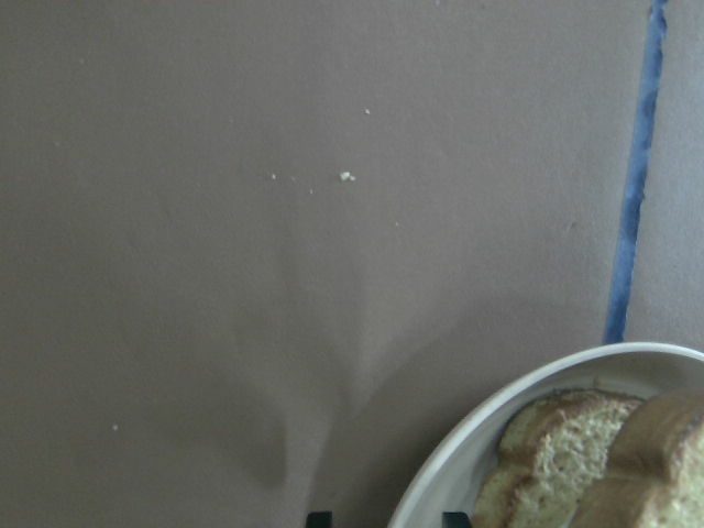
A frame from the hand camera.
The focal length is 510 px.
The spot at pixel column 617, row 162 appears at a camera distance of 21 centimetres.
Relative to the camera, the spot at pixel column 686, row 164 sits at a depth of 22 centimetres.
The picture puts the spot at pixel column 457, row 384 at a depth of 19 centimetres.
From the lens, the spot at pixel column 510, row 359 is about 20 centimetres away.
